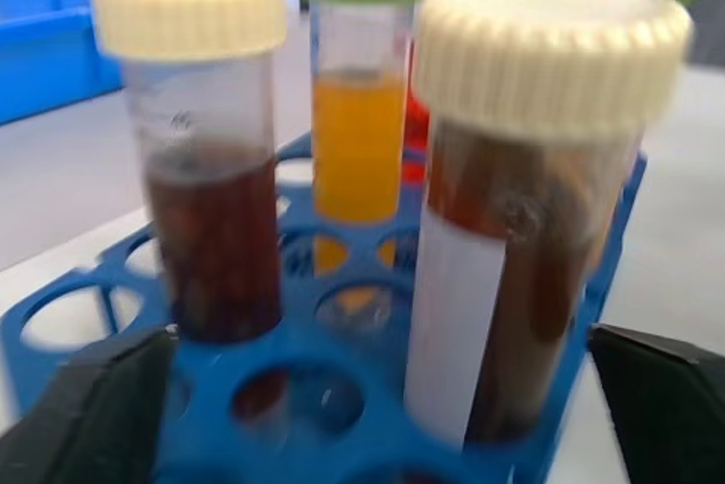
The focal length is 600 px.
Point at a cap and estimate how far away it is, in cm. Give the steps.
Position in the image: (525, 56)
Opposite edges: (416, 48), (679, 70)
Apparent span = sqrt((679 - 416)^2 + (70 - 48)^2) = 264 px
Physical span: about 3.4 cm
Depth = focal length * physical span / apparent span = 600 * 3.4 / 264 = 7.7 cm
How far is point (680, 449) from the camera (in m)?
0.08
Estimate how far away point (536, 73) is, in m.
0.07
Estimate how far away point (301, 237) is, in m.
0.18
